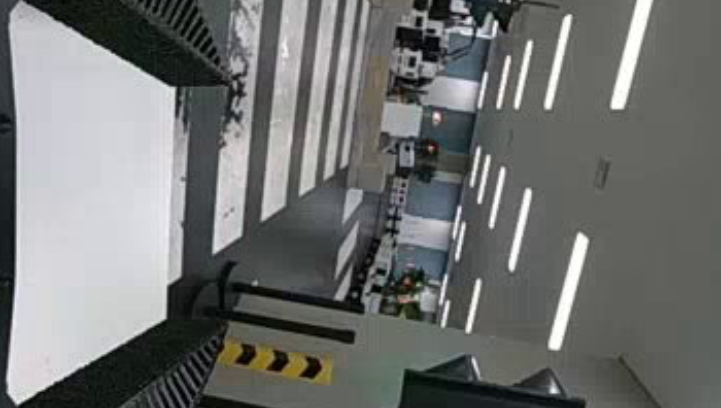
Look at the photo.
Q: Which of these two is further from the camera: the surface at (301, 262), the surface at (635, 371)?
A: surface at (301, 262)
Q: Which of these two is further from the camera: the surface at (237, 359), the surface at (616, 270)?
A: surface at (616, 270)
Q: Which of these two is further from the camera: the surface at (75, 134), the surface at (386, 128)?
A: surface at (386, 128)
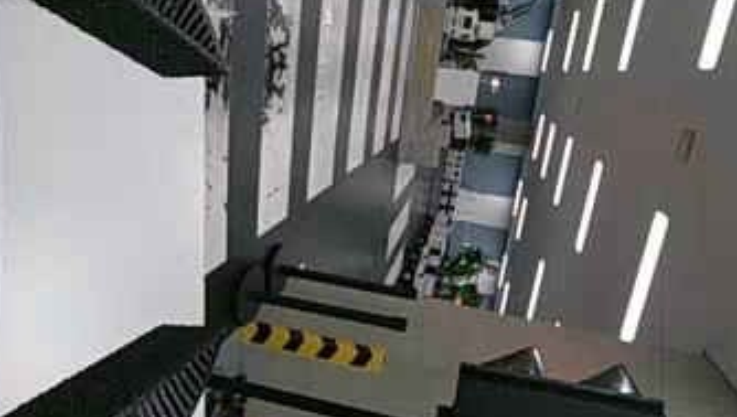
Q: Which of these two is further from the camera: the surface at (594, 69), the surface at (579, 14)?
A: surface at (579, 14)
Q: Which of these two is further from the camera: the surface at (259, 73), the surface at (340, 215)?
A: surface at (340, 215)
Q: Which of these two is further from the camera: the surface at (343, 190), the surface at (259, 3)?
A: surface at (343, 190)
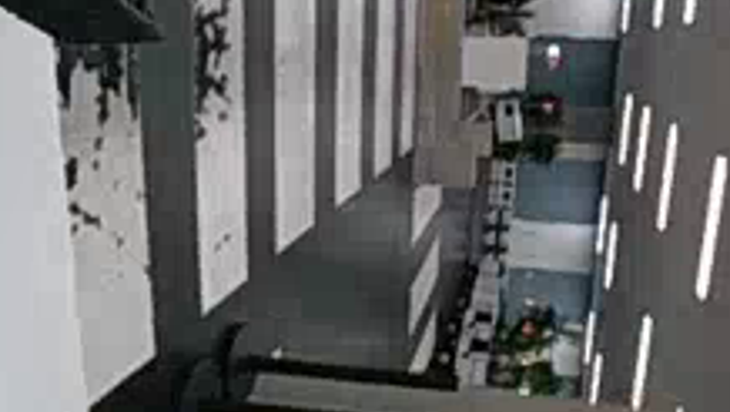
Q: Which of these two is further from the camera: the surface at (309, 400), the surface at (681, 155)?
A: surface at (681, 155)
Q: Which of these two is further from the camera: the surface at (664, 105), the surface at (544, 316)?
A: surface at (544, 316)
Q: Which of these two is further from the camera: the surface at (420, 396), the surface at (664, 232)?
A: surface at (664, 232)
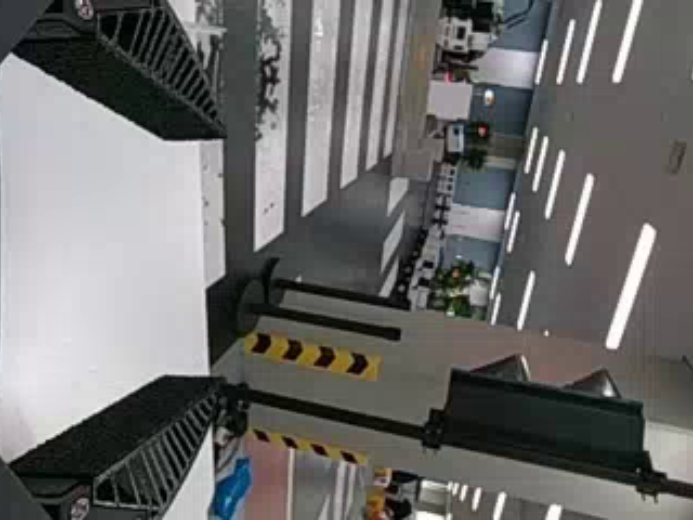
Q: Which of these two is further from the camera: the surface at (587, 92), the surface at (360, 135)?
A: surface at (587, 92)
Q: Which of these two is further from the camera: the surface at (419, 27), the surface at (510, 235)?
A: surface at (510, 235)
Q: Which of these two is further from the camera: the surface at (607, 107), the surface at (462, 161)?
A: surface at (462, 161)
